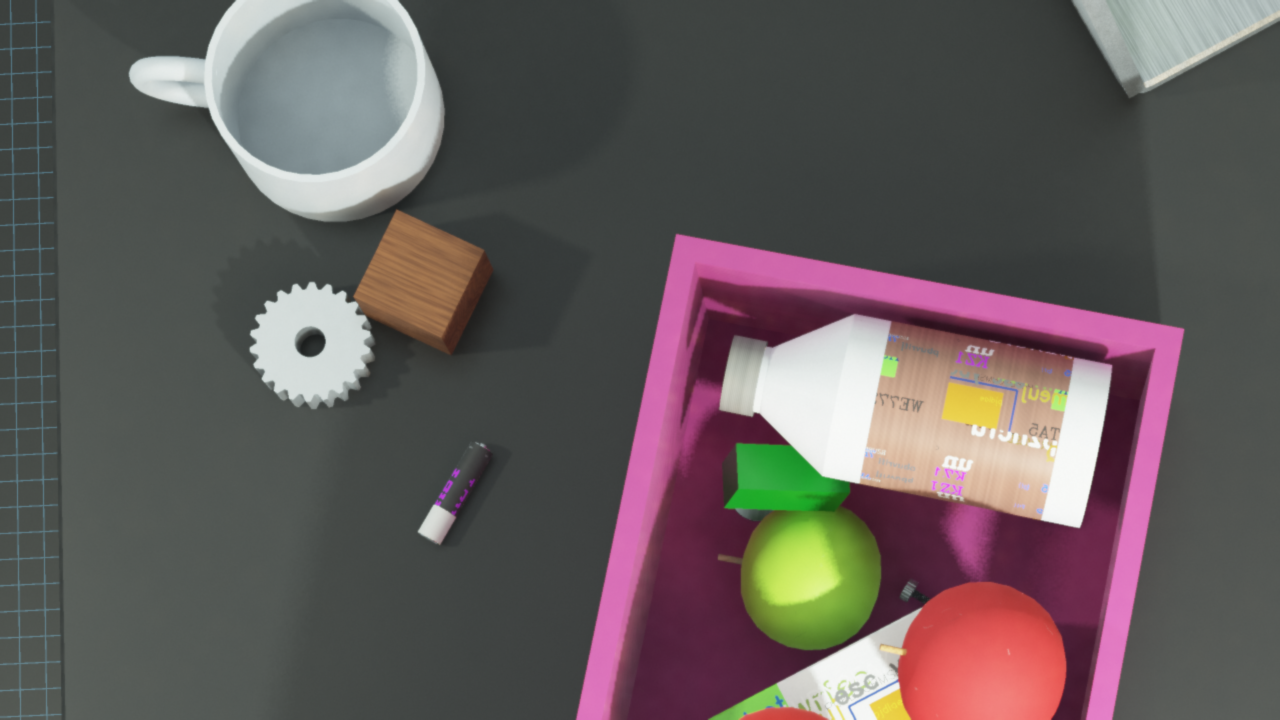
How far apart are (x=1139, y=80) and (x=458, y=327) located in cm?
29.8

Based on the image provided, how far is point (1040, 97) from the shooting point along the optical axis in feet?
6.078

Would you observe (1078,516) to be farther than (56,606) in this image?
No

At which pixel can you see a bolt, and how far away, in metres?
(913, 592), 1.809 metres

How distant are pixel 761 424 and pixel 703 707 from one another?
120 mm

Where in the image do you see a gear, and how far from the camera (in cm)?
(301, 324), 183.5 cm

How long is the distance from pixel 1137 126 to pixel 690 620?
27.8 cm

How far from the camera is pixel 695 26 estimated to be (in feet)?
6.126

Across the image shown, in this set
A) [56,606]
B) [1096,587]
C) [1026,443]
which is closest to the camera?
[1026,443]

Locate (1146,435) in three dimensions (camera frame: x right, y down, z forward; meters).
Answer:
(0.195, 0.029, 1.703)

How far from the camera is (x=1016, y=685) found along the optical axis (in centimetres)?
166.2

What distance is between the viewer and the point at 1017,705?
166.4cm

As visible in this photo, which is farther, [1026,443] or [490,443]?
[490,443]

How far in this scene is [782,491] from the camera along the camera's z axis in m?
1.749

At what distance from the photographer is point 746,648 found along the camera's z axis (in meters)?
1.815

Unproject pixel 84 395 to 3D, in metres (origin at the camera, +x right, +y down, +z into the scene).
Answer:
(-0.232, 0.015, 1.854)

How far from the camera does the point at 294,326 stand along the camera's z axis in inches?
72.26

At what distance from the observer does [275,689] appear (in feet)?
5.994

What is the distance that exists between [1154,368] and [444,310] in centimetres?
29.7
